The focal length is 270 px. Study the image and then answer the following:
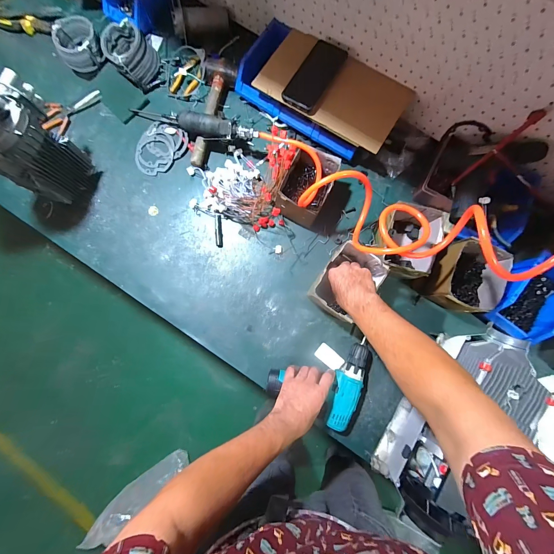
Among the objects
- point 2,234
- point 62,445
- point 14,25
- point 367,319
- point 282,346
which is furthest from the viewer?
point 2,234

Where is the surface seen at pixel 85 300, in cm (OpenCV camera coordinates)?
(-98.5, 11.9, 138.4)

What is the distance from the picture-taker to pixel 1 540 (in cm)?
126.2

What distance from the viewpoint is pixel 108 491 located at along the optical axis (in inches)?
50.94

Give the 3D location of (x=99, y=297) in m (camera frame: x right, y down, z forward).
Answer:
(-0.908, 0.107, 1.382)

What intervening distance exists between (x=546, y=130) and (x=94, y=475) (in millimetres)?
2002

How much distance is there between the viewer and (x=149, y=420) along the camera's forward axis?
52.00 inches

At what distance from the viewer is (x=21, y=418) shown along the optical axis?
51.14 inches

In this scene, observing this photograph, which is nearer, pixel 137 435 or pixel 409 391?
pixel 409 391

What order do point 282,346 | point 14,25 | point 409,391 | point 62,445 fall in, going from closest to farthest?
point 409,391 → point 282,346 → point 14,25 → point 62,445

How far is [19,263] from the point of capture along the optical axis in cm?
144.7

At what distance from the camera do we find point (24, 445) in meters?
1.274

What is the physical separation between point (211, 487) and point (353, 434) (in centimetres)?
38.4

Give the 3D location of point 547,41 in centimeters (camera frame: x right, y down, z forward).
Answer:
(42.1, -36.7, 42.0)

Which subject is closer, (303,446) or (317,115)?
(317,115)

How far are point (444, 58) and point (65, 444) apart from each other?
188.9 centimetres

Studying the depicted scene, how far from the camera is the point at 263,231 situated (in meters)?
0.666

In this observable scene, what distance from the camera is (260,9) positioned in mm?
651

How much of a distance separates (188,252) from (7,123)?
1.255ft

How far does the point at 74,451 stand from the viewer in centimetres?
124.0

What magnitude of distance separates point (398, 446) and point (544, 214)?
0.635 metres

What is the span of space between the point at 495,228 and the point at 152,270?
80.6cm

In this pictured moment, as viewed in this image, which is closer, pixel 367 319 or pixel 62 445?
pixel 367 319
